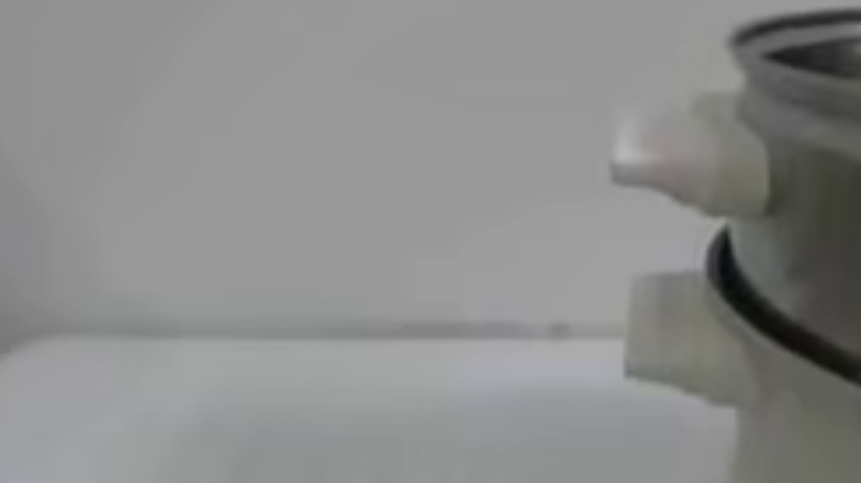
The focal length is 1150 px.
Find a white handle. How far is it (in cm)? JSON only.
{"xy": [684, 152], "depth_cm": 33.0}
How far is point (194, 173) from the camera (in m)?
0.697
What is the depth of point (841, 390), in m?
0.297
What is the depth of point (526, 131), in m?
0.689
